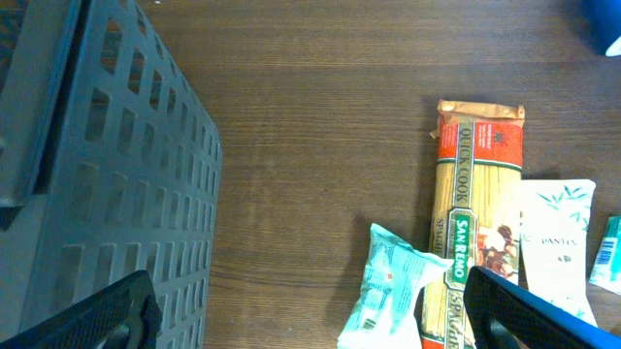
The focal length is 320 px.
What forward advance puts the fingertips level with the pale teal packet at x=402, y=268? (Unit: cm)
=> approximately 16.6 cm
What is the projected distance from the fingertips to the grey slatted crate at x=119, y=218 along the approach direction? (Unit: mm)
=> approximately 71 mm
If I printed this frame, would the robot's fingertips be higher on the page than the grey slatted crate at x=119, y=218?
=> no
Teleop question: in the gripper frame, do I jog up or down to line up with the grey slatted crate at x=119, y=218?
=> down
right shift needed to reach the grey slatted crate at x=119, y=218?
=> no
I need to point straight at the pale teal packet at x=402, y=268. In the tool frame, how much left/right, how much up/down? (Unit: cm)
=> 8.9 cm right, 14.5 cm down
